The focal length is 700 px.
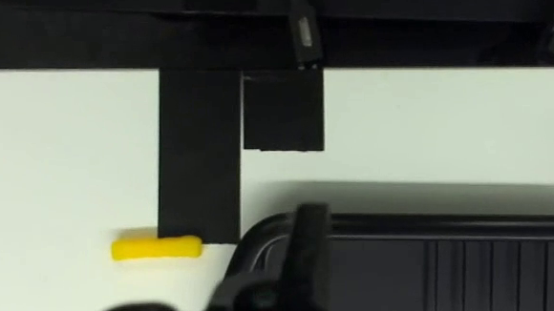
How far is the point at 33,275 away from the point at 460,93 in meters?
0.294

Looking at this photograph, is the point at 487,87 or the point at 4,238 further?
the point at 4,238

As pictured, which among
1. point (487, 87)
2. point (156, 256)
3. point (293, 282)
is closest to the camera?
point (293, 282)

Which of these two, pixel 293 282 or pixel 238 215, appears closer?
pixel 293 282

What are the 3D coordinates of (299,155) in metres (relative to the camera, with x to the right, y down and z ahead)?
(0.015, 0.000, 0.451)

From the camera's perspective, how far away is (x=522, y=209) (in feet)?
1.418

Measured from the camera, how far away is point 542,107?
1.396ft

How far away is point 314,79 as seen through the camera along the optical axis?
1.463 ft

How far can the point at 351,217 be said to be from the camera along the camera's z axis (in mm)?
421

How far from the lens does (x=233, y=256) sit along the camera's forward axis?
1.420ft

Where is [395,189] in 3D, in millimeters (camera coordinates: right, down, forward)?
(76, 22, 442)

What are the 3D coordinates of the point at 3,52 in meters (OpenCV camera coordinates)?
(-0.484, -0.186, 1.343)

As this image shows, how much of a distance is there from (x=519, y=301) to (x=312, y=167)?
0.158 meters

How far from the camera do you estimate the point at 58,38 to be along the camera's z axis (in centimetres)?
132.9

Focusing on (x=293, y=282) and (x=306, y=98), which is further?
(x=306, y=98)

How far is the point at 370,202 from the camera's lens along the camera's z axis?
44.5 cm

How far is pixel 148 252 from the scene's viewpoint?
1.500 feet

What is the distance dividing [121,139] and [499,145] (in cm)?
23.9

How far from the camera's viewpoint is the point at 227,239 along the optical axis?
0.460m

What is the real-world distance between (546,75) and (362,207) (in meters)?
0.144

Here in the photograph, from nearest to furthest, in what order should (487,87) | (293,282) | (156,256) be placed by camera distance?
(293,282)
(487,87)
(156,256)

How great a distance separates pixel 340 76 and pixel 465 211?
11.7 centimetres

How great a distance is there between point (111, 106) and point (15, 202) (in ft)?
0.279
